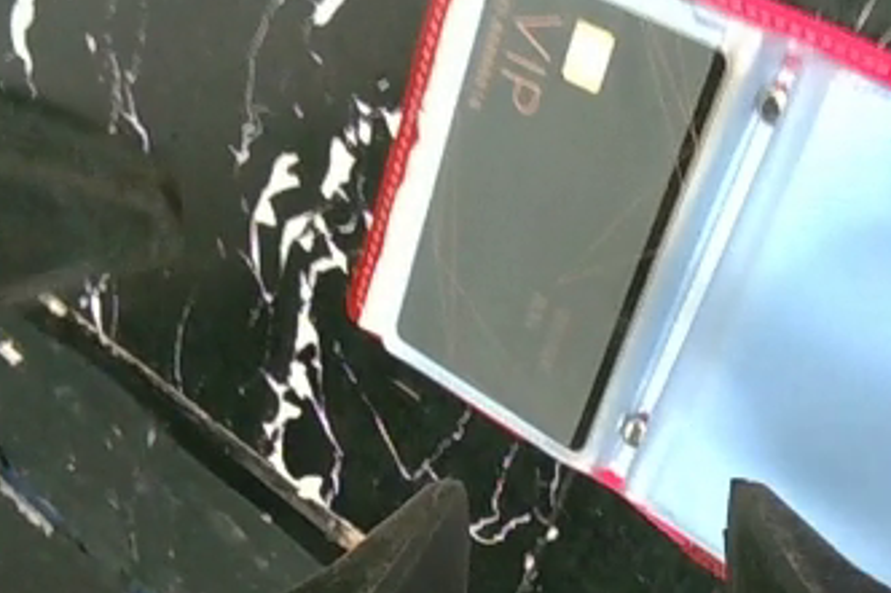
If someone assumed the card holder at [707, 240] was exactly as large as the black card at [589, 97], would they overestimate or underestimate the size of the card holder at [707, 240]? underestimate
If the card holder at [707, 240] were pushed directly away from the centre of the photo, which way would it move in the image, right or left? right
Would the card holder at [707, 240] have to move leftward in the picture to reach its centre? yes
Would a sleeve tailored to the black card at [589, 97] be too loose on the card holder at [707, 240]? no
